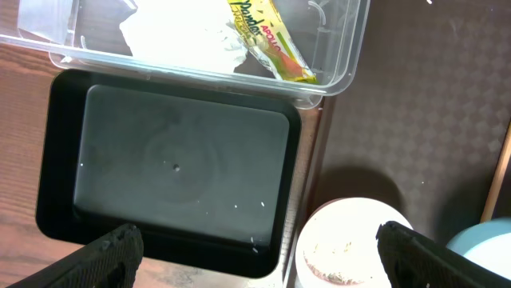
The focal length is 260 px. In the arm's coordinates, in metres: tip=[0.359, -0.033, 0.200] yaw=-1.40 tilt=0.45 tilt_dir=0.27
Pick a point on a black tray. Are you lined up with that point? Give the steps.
Black tray: pixel (169, 156)
Spot straight below the gripper: (265, 171)
Offset right in the picture ≈ -0.114 m
Offset up in the picture ≈ 0.017 m
Picture right, in the arm's axes = (cos(yaw), sin(yaw)) = (cos(-1.40), sin(-1.40)) = (0.170, -0.985)
Picture up, in the arm's axes = (-sin(yaw), cos(yaw)) = (0.985, 0.170)
Move = offset right × picture right + offset up × picture up = -0.114 × (0.170, -0.985) + 0.017 × (0.985, 0.170) = (-0.003, 0.115) m
Goal = tip + move = (0.359, -0.033) + (-0.003, 0.115) = (0.356, 0.082) m
Distance to move = √((-0.003)² + 0.115²) = 0.115 m
Lined up (within 0.02 m)? 0.115 ≥ 0.02, so no
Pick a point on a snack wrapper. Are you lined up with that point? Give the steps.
Snack wrapper: pixel (261, 29)
Spot straight below the gripper: (265, 171)
Offset right in the picture ≈ -0.005 m
Offset up in the picture ≈ 0.155 m
Picture right, in the arm's axes = (cos(yaw), sin(yaw)) = (cos(-1.40), sin(-1.40)) = (0.170, -0.985)
Picture up, in the arm's axes = (-sin(yaw), cos(yaw)) = (0.985, 0.170)
Move = offset right × picture right + offset up × picture up = -0.005 × (0.170, -0.985) + 0.155 × (0.985, 0.170) = (0.152, 0.031) m
Goal = tip + move = (0.359, -0.033) + (0.152, 0.031) = (0.511, -0.002) m
Distance to move = √(0.152² + 0.031²) = 0.155 m
Lined up (within 0.02 m)? 0.155 ≥ 0.02, so no
